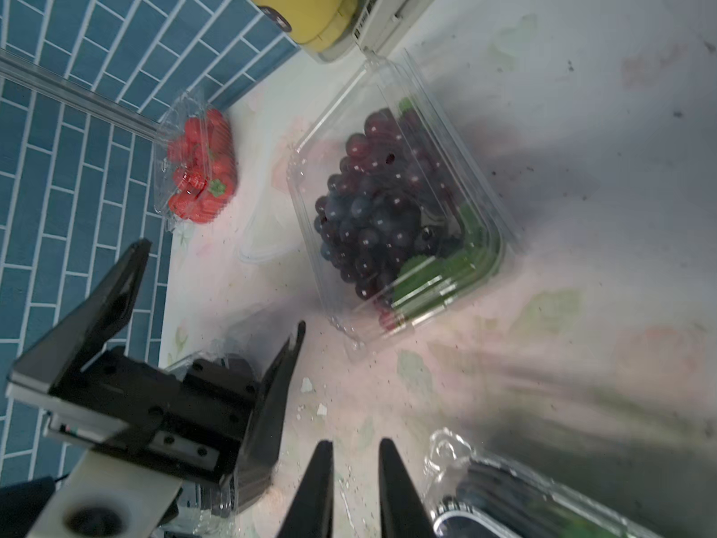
(1) Find the depth of the surface at (447,333). [inches] Just the number.
Solution: 10.6
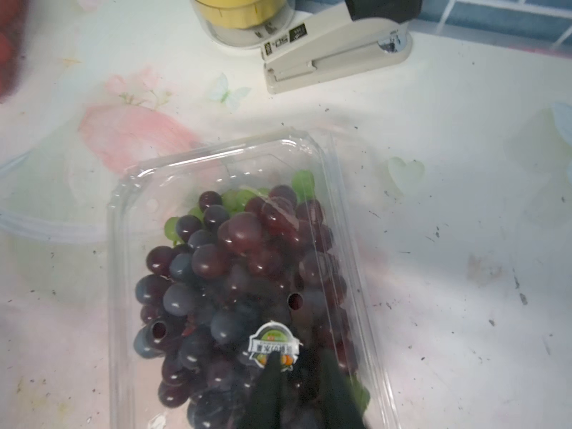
(2) Find the depth of the surface at (91,173). [inches] Just the number.
Solution: 10.1
